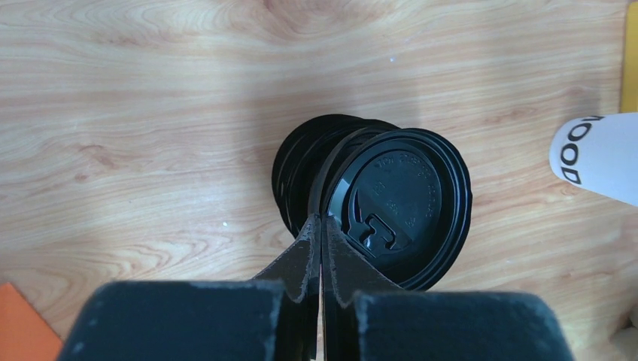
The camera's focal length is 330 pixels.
which is nearer, the surface at (428, 314) or the surface at (384, 224)

the surface at (428, 314)

Next, the distance between the surface at (384, 224) and the surface at (428, 314). Roughly is fine.

15 centimetres

Where along the depth axis is the surface at (96, 175), counting from the camera? Roughly is fine.

23 centimetres

